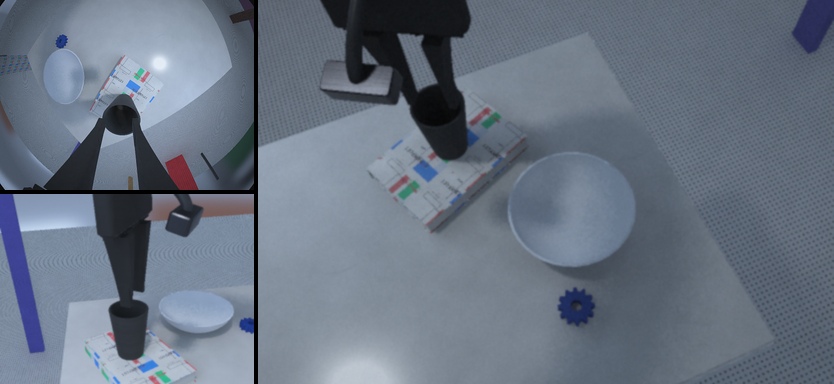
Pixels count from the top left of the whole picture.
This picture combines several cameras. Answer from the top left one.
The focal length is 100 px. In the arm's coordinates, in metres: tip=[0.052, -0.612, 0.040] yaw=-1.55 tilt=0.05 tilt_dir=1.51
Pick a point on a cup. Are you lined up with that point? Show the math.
Cup: pixel (120, 115)
Where the gripper would land: (122, 100)
Gap right in the picture ~ -0.004 m
Gap up in the picture ~ -0.030 m
Picture right, in the arm's axes = (cos(yaw), sin(yaw)) = (cos(-1.55), sin(-1.55)) = (0.021, -1.000)
Picture up, in the arm's axes = (-sin(yaw), cos(yaw)) = (1.000, 0.021)
Move = gap right * picture right + gap up * picture up = -0.004 * (0.021, -1.000) + (-0.030) * (1.000, 0.021) = (-0.030, 0.003) m
Goal = tip + move = (0.052, -0.612) + (-0.030, 0.003) = (0.022, -0.609) m
Length of the move = sqrt((-0.030)**2 + 0.003**2) = 0.030 m
Lined up (within 0.02 m)? 0.030 >= 0.02, so no
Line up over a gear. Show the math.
Gear: pixel (59, 40)
Where the gripper would land: (122, 100)
Gap right in the picture ~ -0.194 m
Gap up in the picture ~ 0.179 m
Picture right, in the arm's axes = (cos(yaw), sin(yaw)) = (cos(-1.55), sin(-1.55)) = (0.021, -1.000)
Picture up, in the arm's axes = (-sin(yaw), cos(yaw)) = (1.000, 0.021)
Move = gap right * picture right + gap up * picture up = -0.194 * (0.021, -1.000) + 0.179 * (1.000, 0.021) = (0.175, 0.198) m
Goal = tip + move = (0.052, -0.612) + (0.175, 0.198) = (0.227, -0.414) m
Length of the move = sqrt(0.175**2 + 0.198**2) = 0.264 m
Lined up already (within 0.02 m)? 0.264 >= 0.02, so no
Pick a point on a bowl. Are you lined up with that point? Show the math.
Bowl: pixel (63, 76)
Where the gripper would land: (122, 100)
Gap right in the picture ~ -0.183 m
Gap up in the picture ~ 0.064 m
Picture right, in the arm's axes = (cos(yaw), sin(yaw)) = (cos(-1.55), sin(-1.55)) = (0.021, -1.000)
Picture up, in the arm's axes = (-sin(yaw), cos(yaw)) = (1.000, 0.021)
Move = gap right * picture right + gap up * picture up = -0.183 * (0.021, -1.000) + 0.064 * (1.000, 0.021) = (0.060, 0.184) m
Goal = tip + move = (0.052, -0.612) + (0.060, 0.184) = (0.112, -0.428) m
Length of the move = sqrt(0.060**2 + 0.184**2) = 0.194 m
Lined up (within 0.02 m)? 0.194 >= 0.02, so no
